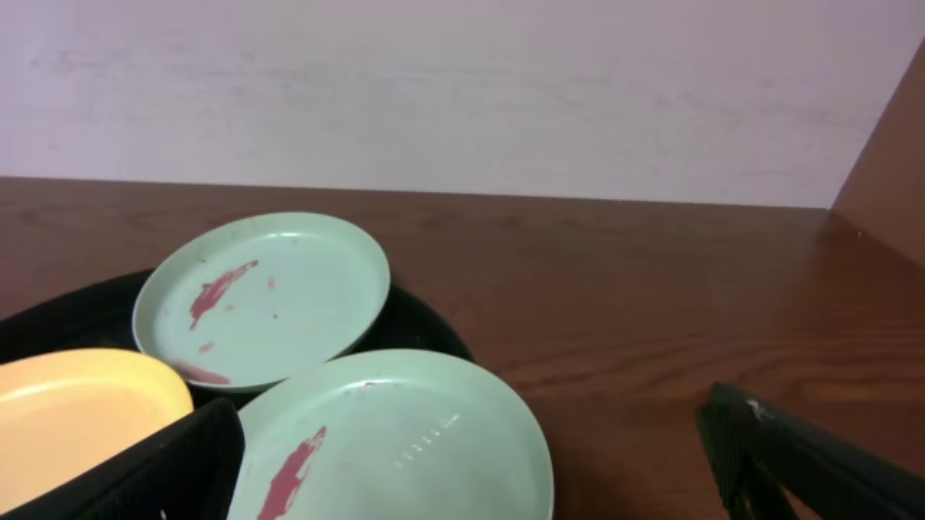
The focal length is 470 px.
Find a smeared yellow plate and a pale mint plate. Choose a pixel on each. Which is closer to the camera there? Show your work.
Smeared yellow plate: pixel (88, 397), depth ≈ 28.6 cm
Pale mint plate: pixel (262, 301), depth ≈ 36.3 cm
Depths: 28.6 < 36.3
Answer: smeared yellow plate
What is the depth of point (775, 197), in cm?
58.9
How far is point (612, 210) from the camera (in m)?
0.57
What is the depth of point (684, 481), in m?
0.26
